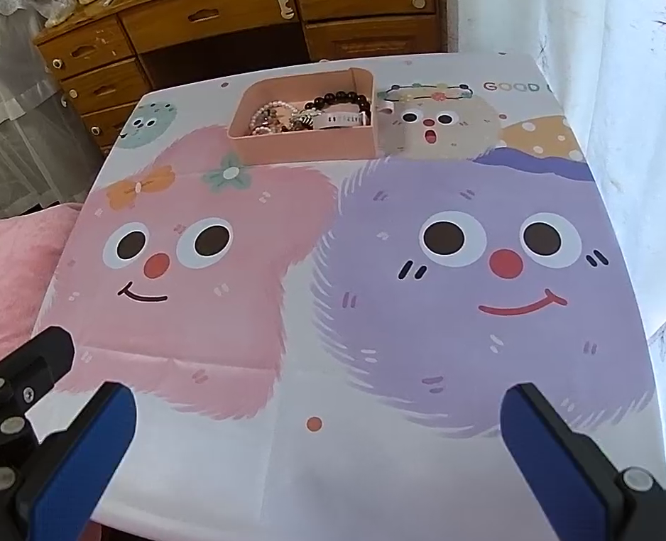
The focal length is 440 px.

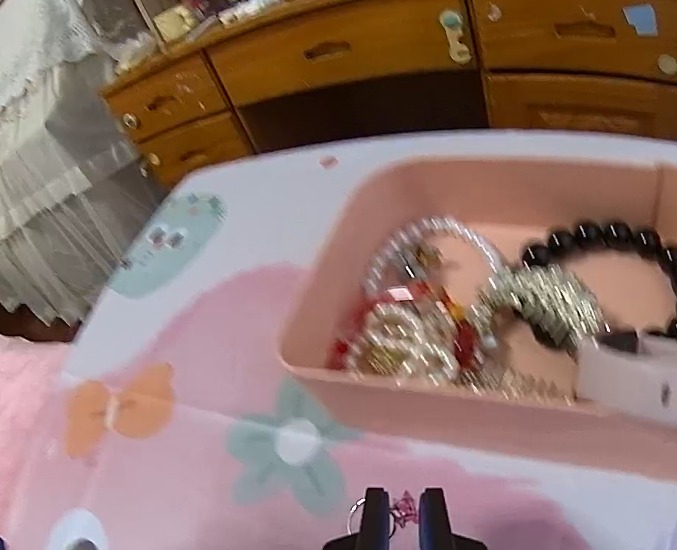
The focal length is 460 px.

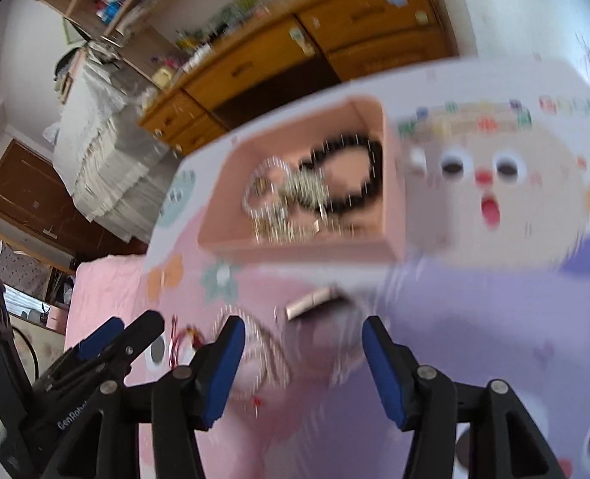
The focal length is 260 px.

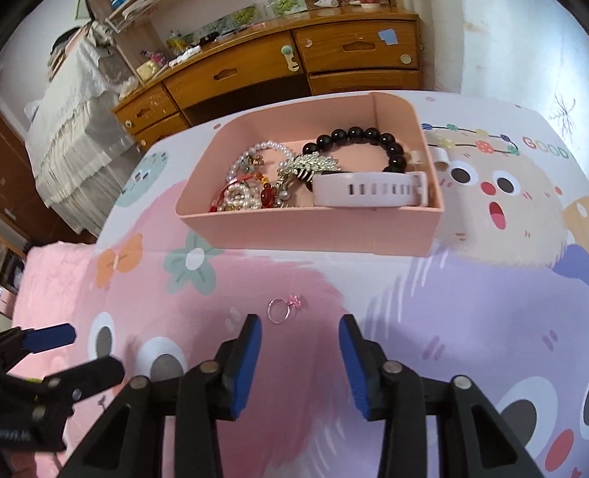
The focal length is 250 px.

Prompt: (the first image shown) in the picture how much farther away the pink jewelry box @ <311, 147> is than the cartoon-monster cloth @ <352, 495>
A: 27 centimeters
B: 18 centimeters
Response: B

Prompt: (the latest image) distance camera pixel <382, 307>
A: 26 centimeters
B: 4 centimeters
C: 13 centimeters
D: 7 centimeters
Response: C

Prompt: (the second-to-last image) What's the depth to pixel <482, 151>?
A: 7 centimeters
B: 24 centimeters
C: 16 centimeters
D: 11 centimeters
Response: C

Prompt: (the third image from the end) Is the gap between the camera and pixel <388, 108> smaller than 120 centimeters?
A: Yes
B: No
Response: A

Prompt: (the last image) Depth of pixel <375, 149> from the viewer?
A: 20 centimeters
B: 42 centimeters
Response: A

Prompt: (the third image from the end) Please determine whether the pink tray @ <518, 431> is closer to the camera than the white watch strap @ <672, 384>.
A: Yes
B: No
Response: B

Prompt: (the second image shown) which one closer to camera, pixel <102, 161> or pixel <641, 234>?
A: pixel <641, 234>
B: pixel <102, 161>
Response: A

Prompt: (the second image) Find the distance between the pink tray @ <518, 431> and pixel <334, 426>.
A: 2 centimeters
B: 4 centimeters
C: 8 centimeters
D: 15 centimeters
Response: C

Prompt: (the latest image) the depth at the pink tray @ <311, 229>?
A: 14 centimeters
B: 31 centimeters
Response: A

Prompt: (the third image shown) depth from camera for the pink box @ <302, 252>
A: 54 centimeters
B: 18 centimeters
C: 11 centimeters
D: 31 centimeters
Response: B

